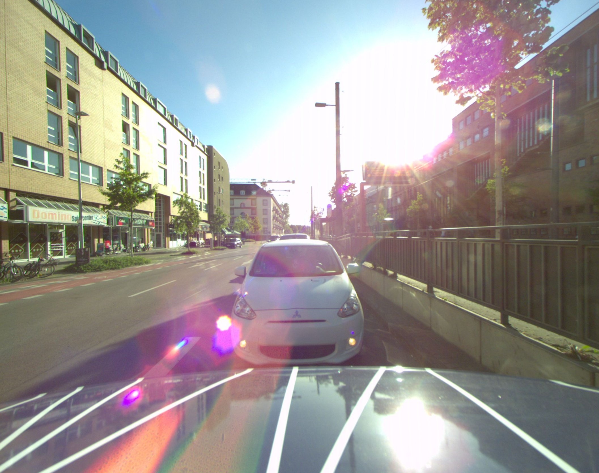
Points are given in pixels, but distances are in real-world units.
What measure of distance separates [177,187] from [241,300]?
38.7 m

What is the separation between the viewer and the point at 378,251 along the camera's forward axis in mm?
6392

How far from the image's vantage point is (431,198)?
173ft

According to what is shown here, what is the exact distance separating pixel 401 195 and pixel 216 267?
6282 centimetres

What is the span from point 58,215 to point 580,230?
1764 inches

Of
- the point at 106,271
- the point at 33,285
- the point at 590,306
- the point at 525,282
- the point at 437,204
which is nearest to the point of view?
the point at 590,306

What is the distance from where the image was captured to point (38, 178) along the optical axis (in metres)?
17.1

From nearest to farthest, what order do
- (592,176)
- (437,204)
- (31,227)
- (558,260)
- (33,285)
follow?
(33,285), (558,260), (31,227), (592,176), (437,204)

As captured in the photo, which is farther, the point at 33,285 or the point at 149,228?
the point at 149,228

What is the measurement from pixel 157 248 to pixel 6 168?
1989 centimetres

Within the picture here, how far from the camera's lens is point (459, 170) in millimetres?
43603

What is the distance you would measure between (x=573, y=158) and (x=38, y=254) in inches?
1835

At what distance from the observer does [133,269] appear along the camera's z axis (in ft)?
51.2

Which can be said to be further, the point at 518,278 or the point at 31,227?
the point at 31,227

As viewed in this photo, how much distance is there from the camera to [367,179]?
8.54 meters

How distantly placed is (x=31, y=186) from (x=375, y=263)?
22.4m

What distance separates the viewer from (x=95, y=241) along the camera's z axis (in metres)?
22.7

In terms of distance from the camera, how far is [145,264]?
17788 mm

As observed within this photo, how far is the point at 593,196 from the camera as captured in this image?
20561 millimetres

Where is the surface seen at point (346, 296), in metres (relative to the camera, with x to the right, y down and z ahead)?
(0.59, 0.76, 3.29)

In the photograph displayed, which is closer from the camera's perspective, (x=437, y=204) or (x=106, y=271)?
(x=106, y=271)

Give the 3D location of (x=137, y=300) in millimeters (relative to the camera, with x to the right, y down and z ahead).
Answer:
(-4576, 1800, 7215)

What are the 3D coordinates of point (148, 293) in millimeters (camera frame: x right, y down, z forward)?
(-4874, 1828, 8235)
